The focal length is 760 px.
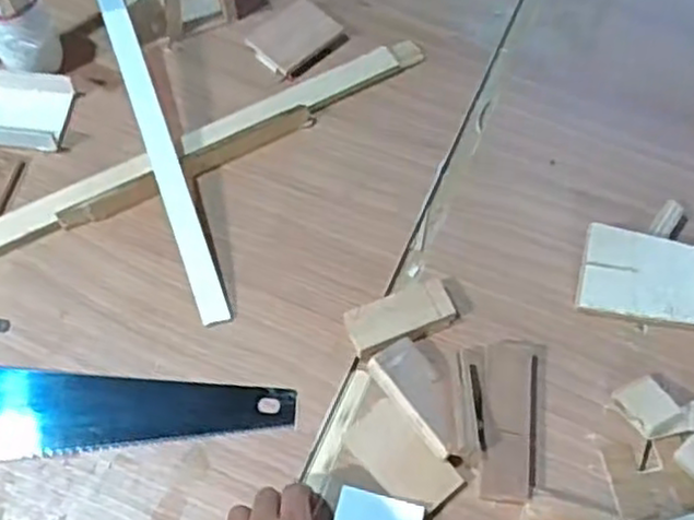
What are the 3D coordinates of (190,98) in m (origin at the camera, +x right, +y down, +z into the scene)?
(-0.166, -0.171, 0.804)

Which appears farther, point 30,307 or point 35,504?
point 30,307

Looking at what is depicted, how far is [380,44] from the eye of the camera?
0.850 metres

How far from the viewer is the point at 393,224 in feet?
2.457

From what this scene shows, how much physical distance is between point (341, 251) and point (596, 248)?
0.783 feet

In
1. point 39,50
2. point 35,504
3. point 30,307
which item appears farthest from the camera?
point 39,50

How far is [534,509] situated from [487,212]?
288 mm

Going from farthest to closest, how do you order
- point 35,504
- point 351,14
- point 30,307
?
point 351,14 > point 30,307 > point 35,504

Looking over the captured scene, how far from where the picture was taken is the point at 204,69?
2.716ft

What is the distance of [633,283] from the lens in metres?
0.701

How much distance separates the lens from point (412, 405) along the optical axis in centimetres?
63.2

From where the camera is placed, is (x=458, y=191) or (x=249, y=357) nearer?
(x=249, y=357)

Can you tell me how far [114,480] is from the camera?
2.039 ft

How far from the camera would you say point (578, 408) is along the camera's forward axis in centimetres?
66.7

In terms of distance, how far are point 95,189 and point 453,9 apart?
0.459 meters

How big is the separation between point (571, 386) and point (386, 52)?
0.402m

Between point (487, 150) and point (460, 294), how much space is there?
174 millimetres

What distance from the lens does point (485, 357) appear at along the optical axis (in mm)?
664

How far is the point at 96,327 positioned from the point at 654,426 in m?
0.490

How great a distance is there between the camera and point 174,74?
815 millimetres

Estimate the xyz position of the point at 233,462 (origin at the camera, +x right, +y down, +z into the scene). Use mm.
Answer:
(-95, 169, 633)

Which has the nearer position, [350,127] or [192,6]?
[350,127]

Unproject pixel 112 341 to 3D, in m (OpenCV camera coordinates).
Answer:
(-0.210, 0.073, 0.677)
